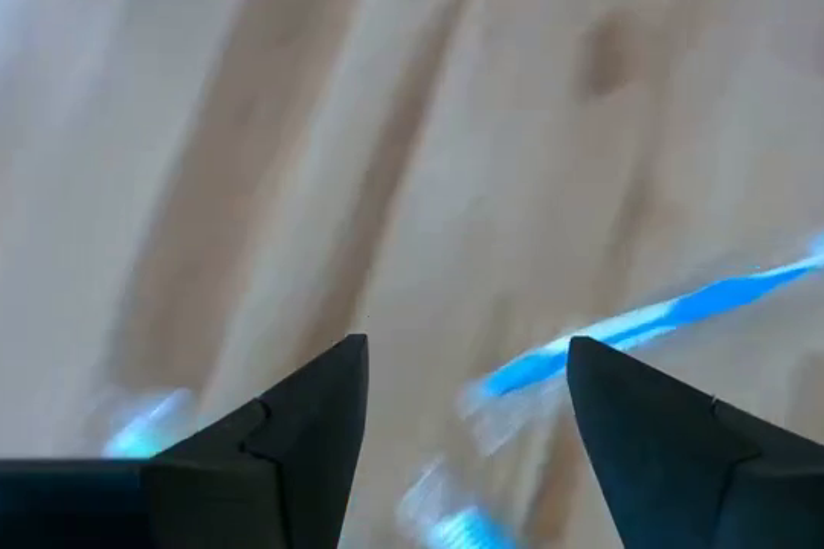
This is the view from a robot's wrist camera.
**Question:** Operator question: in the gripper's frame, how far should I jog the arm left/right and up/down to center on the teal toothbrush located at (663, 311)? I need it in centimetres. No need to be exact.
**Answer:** 9 centimetres right; 3 centimetres down

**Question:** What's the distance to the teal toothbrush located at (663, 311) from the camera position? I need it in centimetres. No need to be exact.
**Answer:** 20 centimetres

